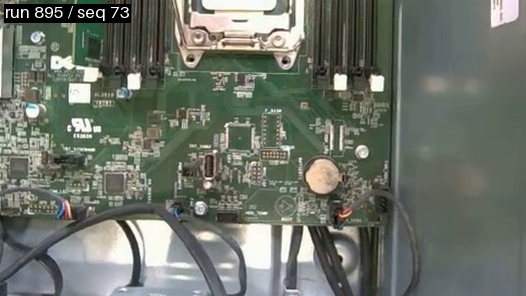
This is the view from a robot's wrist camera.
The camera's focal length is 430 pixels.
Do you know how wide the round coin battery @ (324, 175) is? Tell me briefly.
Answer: 2.1 cm wide.
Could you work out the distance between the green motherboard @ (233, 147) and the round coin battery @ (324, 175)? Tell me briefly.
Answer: That's roughly 5.5 cm.
